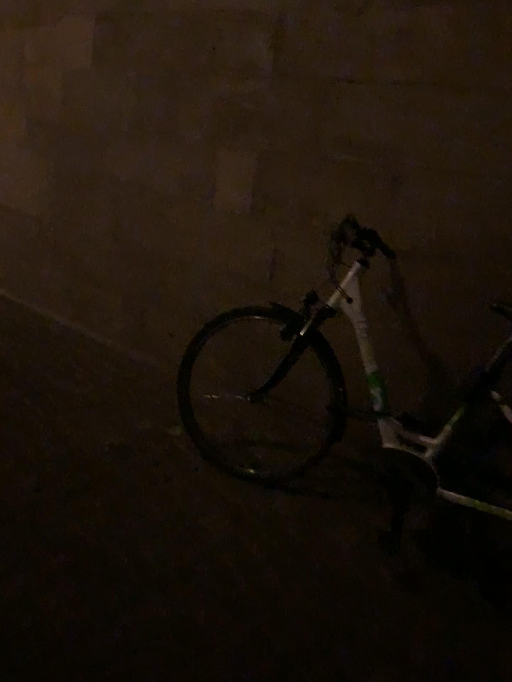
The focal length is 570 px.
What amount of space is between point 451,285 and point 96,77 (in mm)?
2249

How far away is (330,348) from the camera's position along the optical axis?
2.45 metres

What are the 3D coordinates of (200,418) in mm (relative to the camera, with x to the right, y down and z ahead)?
(-266, 410, 2742)

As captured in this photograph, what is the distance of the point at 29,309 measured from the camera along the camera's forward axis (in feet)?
12.5

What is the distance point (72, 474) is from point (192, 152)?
1.62 meters

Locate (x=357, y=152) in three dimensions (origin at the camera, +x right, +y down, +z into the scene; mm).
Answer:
(414, -736, 2295)

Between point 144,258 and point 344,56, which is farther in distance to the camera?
point 144,258

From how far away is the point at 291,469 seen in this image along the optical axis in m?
2.37

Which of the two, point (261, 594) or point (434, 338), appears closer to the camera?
point (261, 594)

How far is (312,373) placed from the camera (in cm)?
263

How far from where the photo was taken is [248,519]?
205 centimetres

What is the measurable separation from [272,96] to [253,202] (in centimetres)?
47

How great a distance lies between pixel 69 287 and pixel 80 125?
97cm

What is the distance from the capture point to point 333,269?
2379 millimetres

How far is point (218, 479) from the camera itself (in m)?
2.26

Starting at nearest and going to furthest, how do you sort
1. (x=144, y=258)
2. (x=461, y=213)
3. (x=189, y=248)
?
(x=461, y=213)
(x=189, y=248)
(x=144, y=258)

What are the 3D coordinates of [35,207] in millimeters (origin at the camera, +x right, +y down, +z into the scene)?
(-1418, -810, 3650)

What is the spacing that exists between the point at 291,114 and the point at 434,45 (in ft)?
2.10

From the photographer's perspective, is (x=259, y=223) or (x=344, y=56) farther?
(x=259, y=223)

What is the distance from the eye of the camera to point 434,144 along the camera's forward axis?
83.0 inches

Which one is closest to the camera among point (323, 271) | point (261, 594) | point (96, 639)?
point (96, 639)

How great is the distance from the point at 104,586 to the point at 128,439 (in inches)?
32.8

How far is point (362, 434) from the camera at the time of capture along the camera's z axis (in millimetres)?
2488
